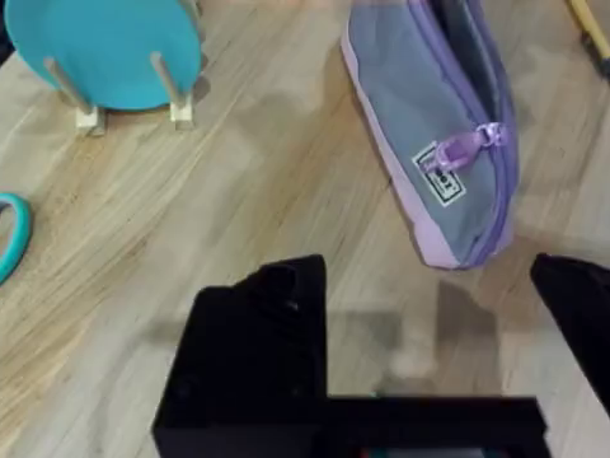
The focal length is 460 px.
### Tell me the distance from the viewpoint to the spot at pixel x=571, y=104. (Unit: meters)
0.378 m

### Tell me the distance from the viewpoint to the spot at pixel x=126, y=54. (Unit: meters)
0.315 m

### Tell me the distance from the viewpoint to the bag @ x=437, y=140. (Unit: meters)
0.285 m

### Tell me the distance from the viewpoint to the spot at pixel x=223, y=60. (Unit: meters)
0.384 m

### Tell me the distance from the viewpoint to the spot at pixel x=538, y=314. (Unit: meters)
0.326 m

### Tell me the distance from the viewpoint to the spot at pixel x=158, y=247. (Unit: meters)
0.336 m

